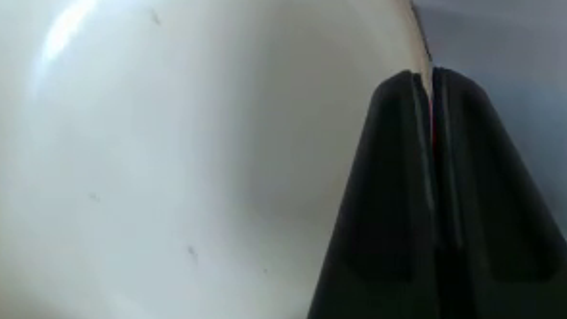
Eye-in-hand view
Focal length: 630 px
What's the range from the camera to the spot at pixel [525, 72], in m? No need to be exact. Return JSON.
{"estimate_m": 0.74}

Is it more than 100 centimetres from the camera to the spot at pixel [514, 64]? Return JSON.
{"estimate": false}

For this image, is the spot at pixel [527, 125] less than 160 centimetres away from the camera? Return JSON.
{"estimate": true}

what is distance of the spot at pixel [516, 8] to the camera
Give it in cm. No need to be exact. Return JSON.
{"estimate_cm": 49}

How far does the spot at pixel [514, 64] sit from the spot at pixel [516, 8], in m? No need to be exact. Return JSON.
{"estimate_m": 0.27}

